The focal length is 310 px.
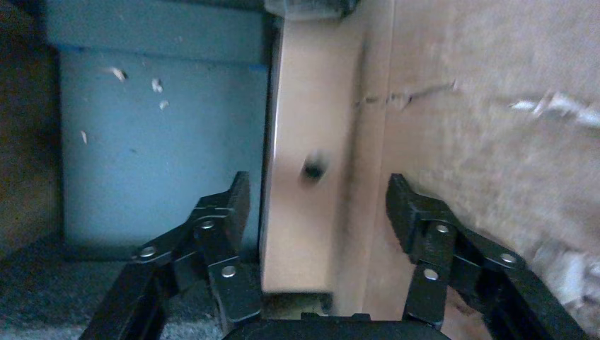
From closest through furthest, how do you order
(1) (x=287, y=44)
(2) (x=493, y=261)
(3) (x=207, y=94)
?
1. (2) (x=493, y=261)
2. (1) (x=287, y=44)
3. (3) (x=207, y=94)

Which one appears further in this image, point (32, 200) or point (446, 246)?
point (32, 200)

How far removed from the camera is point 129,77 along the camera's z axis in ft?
0.810

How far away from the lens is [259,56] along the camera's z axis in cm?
25.0

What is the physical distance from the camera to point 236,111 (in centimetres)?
26.5

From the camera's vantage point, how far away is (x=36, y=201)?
24.6 centimetres

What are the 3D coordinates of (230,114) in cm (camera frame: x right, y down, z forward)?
(-6.1, -5.0, 26.5)

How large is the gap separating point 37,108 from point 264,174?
0.594ft

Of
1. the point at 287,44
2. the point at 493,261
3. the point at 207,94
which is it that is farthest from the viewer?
the point at 207,94

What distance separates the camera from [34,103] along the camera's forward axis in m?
0.232

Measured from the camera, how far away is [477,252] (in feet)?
0.322

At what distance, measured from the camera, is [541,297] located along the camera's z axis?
0.262 feet

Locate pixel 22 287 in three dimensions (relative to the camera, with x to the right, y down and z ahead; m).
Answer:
(-0.193, 0.079, 0.212)

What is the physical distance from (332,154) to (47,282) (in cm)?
22.7

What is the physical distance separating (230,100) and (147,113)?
0.225 ft

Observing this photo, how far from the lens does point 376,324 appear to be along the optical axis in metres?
0.070

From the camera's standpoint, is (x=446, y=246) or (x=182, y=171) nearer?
(x=446, y=246)

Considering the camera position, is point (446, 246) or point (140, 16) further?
point (140, 16)

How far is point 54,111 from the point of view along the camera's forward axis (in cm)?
24.3

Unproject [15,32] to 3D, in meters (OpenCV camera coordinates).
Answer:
(-0.200, -0.098, 0.214)

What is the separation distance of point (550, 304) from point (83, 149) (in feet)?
0.995

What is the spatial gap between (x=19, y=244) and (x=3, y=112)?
10.4 centimetres

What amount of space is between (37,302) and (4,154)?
0.109 m
